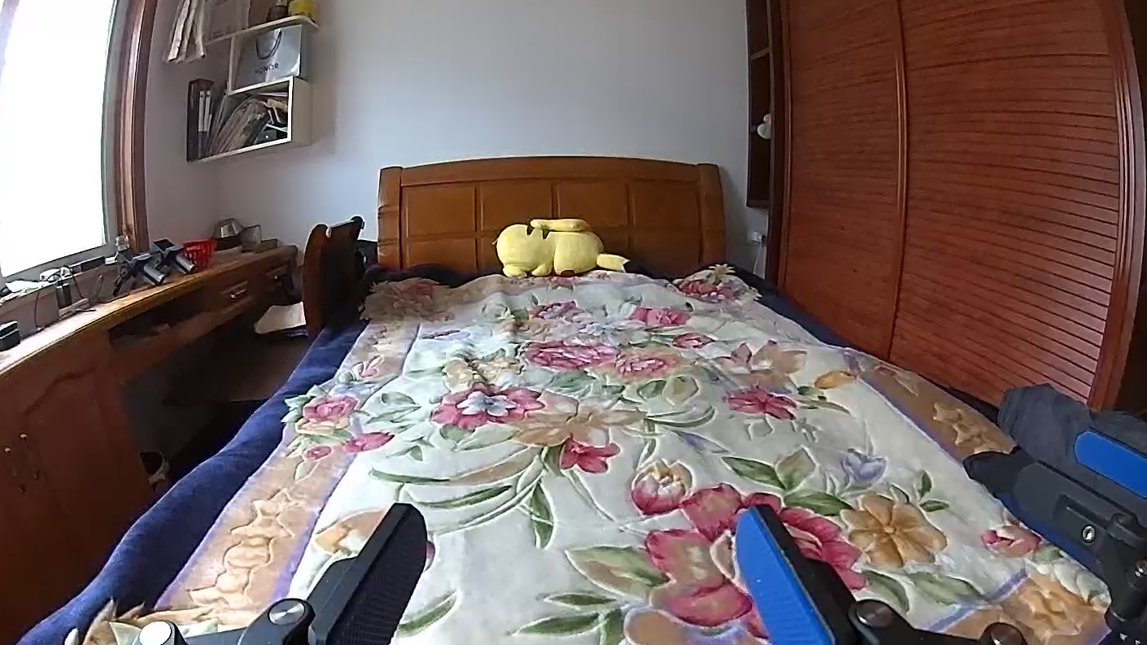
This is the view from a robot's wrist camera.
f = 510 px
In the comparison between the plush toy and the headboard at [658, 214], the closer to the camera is the plush toy.
